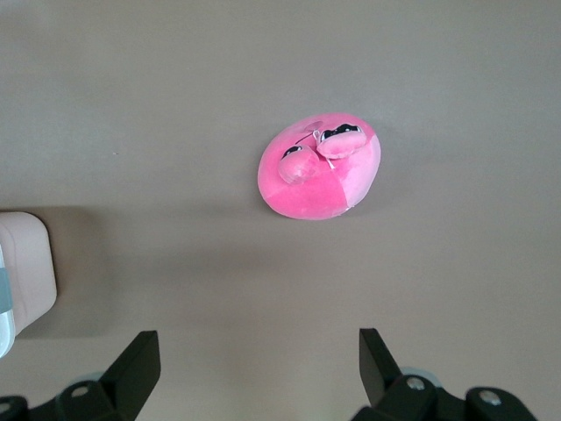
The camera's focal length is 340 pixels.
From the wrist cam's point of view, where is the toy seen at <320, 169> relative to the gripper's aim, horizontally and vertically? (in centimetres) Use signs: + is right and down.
[6.0, -8.2]
